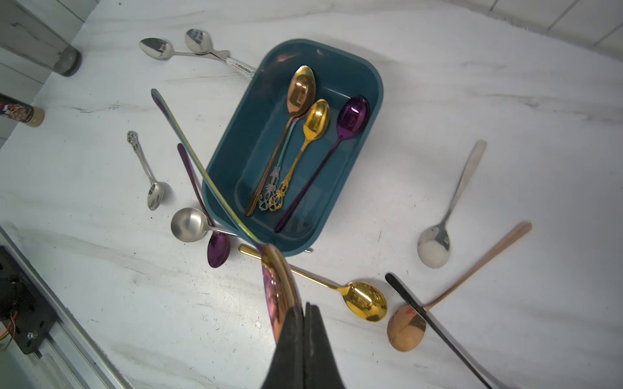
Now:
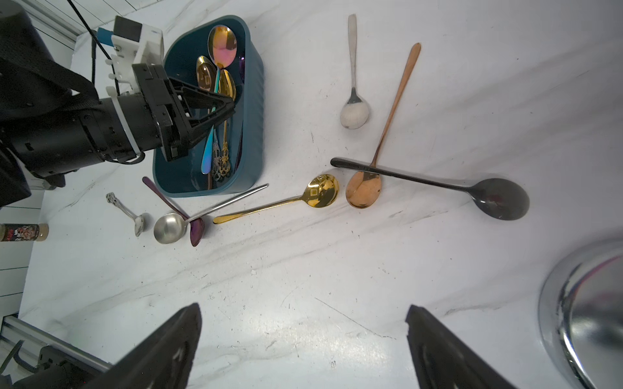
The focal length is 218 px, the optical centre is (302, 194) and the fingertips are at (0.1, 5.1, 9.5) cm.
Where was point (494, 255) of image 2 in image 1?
out of view
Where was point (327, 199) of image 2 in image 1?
[370, 318]
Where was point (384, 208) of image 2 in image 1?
[414, 354]
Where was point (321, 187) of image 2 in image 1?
[371, 304]
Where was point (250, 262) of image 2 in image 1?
[259, 313]
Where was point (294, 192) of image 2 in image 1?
[335, 277]
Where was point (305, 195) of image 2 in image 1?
[347, 294]
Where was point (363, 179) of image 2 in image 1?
[410, 322]
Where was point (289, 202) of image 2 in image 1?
[327, 285]
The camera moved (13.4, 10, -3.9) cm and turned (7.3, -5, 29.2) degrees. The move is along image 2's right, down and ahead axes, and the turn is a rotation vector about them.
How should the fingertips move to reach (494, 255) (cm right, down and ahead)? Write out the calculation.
Same point in image 1: out of view, so can't triangulate
Depth by eye: about 22.2 cm
Right of the camera: about 19.7 cm
Down from the camera: about 5.8 cm
From the fingertips = (right, down, depth) - fingertips = (19.7, 5.8, 22.2) - (0.1, 5.1, 9.5) = (19.6, 0.7, 12.7) cm
Between the fingers? no
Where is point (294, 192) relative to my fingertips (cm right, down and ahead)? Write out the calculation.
Same point in image 1: (335, 277)
Lens distortion: small
With the camera's turn undone = (335, 277) rotated by (-7.3, 5, -29.2) degrees = (403, 278)
Parallax in x = 403 - 294 = 109 px
Pixels from centre = 403 - 302 = 101 px
Depth = (focal length * move right - pixels from centre * move ahead) / parallax = (218 * 13.4 - 101 * (-3.9)) / 109 = (2921.2 - (-393.9)) / 109 = 3315.1 / 109 = 30.4 cm
Right of the camera = (x - centre x) * depth / focal length = (294 - 302) * 30.4 / 218 = -1.1 cm
Down from the camera = (y - centre y) * depth / focal length = (192 - 194) * 30.4 / 218 = -0.3 cm
From the fingertips = (right, down, depth) - fingertips = (-1.1, -0.3, 30.4) - (0.1, 5.1, 9.5) = (-1.2, -5.4, 20.9) cm
Between the fingers? no
